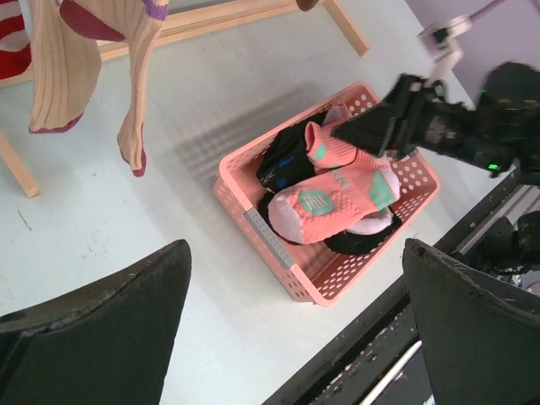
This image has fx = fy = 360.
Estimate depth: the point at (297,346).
466 millimetres.

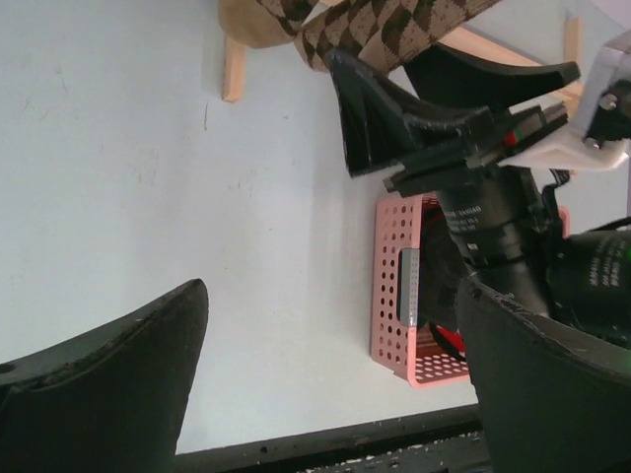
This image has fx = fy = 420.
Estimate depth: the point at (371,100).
249 millimetres.

